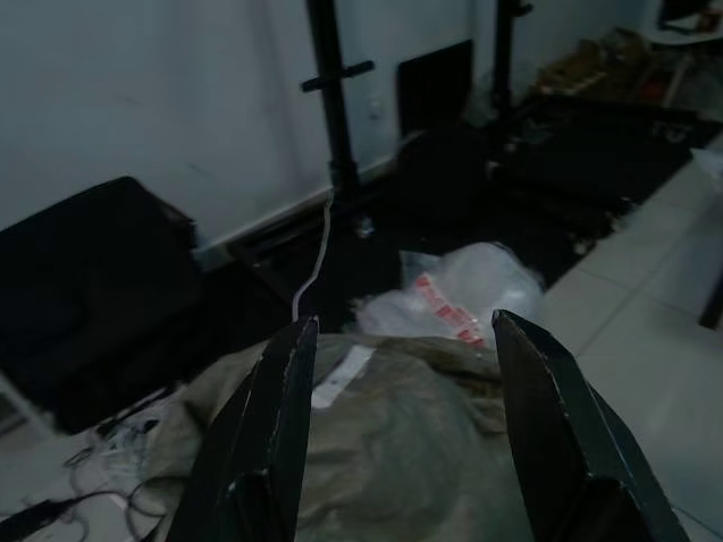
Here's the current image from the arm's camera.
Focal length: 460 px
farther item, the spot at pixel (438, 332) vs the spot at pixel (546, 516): The spot at pixel (438, 332).
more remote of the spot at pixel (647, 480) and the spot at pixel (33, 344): The spot at pixel (33, 344).
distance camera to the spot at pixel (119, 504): 1023 millimetres.
